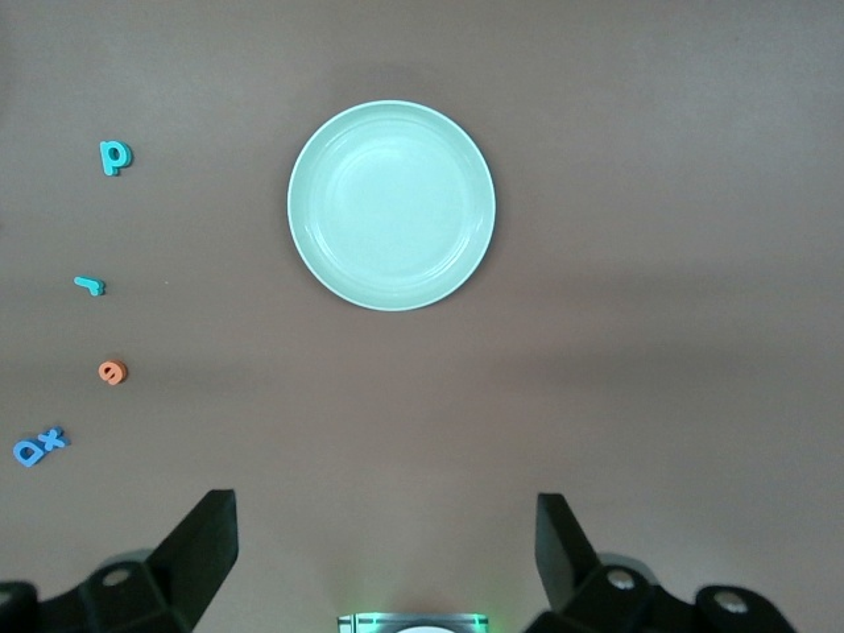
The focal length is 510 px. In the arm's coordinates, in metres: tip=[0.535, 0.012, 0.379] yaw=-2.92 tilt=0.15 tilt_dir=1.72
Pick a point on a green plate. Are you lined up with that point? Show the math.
Green plate: at (392, 205)
Where the gripper would land: (414, 281)
Error right in the picture ≈ -0.021 m
Error up in the picture ≈ 0.076 m
Picture right, in the arm's axes = (cos(yaw), sin(yaw)) = (cos(-2.92), sin(-2.92)) = (-0.976, -0.220)
Picture up, in the arm's axes = (-sin(yaw), cos(yaw)) = (0.220, -0.976)
Move = error right × picture right + error up × picture up = -0.021 × (-0.976, -0.220) + 0.076 × (0.220, -0.976) = (0.037, -0.070) m
Goal = tip + move = (0.535, 0.012) + (0.037, -0.070) = (0.572, -0.058) m
Length of the move = √(0.037² + (-0.070)²) = 0.079 m
Lined up (within 0.02 m)? 0.079 ≥ 0.02, so no
